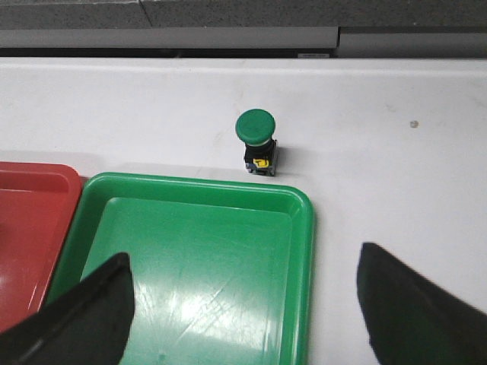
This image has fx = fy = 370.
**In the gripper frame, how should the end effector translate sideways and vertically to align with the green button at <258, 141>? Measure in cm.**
right 1.1, down 2.3

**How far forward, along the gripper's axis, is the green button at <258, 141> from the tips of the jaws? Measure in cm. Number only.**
23.6

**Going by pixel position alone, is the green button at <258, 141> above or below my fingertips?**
above

